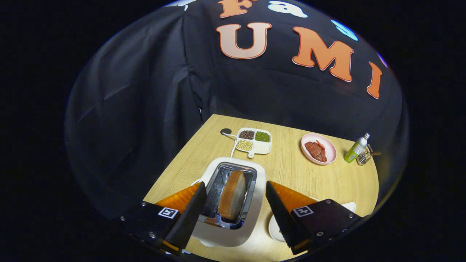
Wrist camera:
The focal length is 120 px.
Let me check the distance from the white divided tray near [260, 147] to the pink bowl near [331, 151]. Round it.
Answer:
38 cm.
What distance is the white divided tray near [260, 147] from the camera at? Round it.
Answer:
48 cm.
